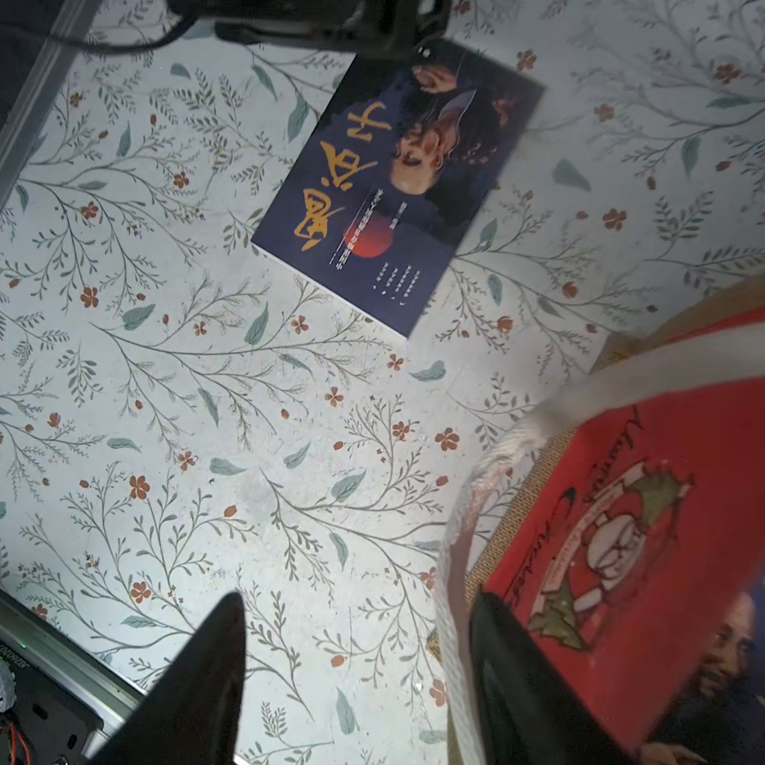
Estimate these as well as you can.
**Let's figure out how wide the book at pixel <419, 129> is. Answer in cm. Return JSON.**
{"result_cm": 15.7}

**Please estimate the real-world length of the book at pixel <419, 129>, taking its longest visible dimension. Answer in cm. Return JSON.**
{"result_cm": 22.4}

